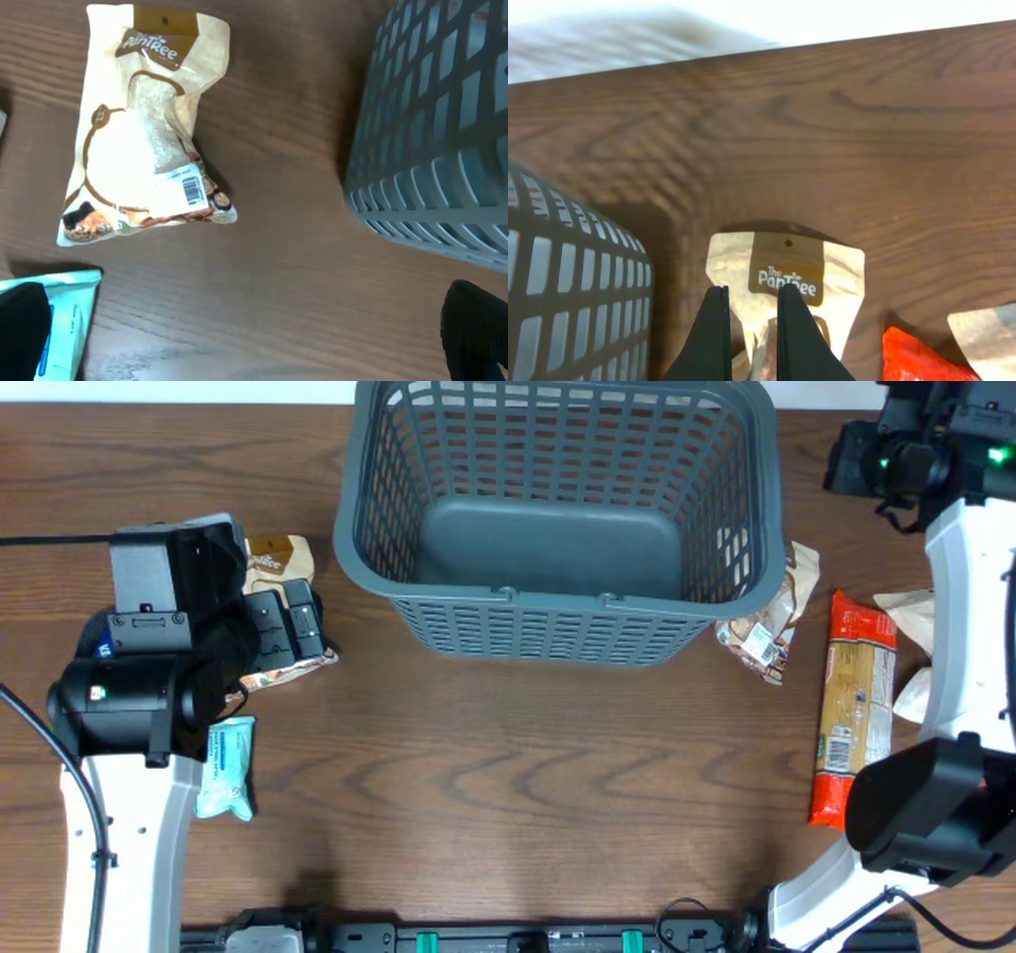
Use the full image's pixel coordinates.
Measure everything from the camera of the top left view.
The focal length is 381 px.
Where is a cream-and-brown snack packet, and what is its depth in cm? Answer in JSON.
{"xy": [149, 135], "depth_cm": 33.5}
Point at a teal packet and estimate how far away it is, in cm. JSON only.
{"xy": [68, 310], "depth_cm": 30.0}
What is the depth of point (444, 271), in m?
0.368
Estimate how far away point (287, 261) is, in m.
0.354
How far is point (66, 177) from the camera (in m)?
0.346
